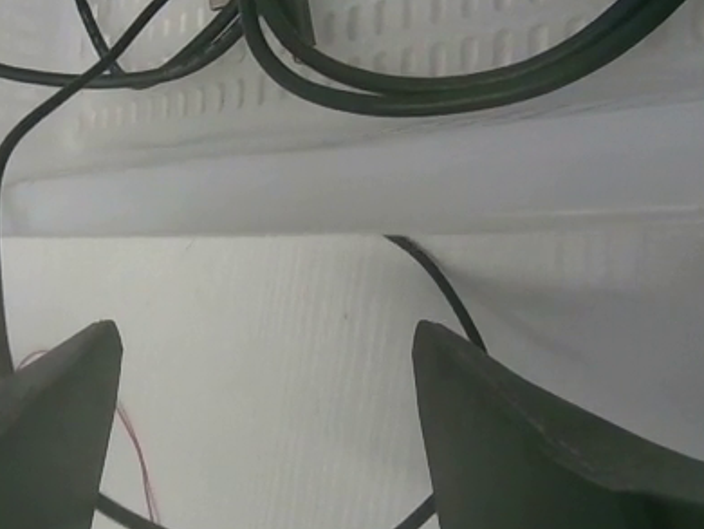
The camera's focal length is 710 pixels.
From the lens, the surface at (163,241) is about 28 cm away.
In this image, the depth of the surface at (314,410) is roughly 23 cm.
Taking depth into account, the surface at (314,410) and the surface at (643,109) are 17 cm apart.
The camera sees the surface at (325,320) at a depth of 23 cm.
